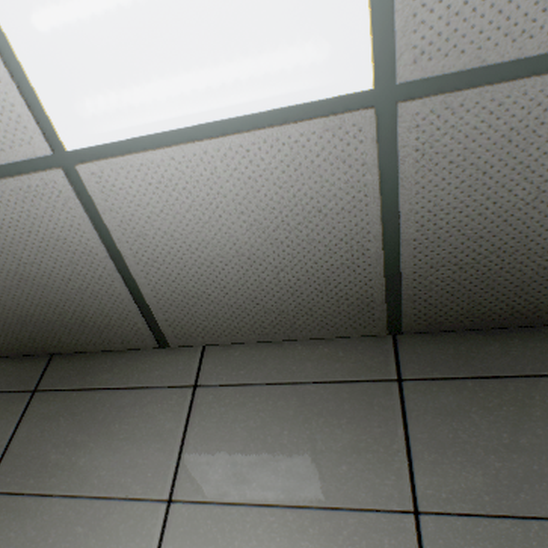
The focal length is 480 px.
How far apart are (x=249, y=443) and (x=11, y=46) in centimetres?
149

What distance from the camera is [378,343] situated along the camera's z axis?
2002 mm

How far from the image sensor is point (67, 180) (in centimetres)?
159

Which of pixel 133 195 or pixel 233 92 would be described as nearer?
pixel 233 92

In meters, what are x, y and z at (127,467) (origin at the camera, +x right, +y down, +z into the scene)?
(-0.57, 0.75, 1.77)

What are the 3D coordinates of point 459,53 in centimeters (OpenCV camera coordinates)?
(44, -54, 128)

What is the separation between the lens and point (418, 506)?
1.51 metres

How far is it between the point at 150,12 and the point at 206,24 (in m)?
0.15

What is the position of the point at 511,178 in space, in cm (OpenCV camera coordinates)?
(67, -27, 151)

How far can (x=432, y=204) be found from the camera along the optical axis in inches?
62.2

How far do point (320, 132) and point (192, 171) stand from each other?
1.36ft

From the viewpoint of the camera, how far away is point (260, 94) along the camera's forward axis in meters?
1.37

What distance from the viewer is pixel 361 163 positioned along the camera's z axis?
1497mm

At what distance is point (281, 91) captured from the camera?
1.36 meters

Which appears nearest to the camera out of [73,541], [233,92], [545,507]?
[233,92]

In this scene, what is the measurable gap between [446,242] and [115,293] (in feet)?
4.15

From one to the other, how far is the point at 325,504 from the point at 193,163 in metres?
1.17

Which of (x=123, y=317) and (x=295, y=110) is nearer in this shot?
(x=295, y=110)

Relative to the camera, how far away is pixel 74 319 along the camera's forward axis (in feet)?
6.83

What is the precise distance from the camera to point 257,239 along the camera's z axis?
5.62 ft

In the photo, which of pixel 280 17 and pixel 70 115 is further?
pixel 70 115

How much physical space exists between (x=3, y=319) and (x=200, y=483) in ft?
4.02

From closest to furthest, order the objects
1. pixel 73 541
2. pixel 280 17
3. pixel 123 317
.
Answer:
pixel 280 17
pixel 73 541
pixel 123 317
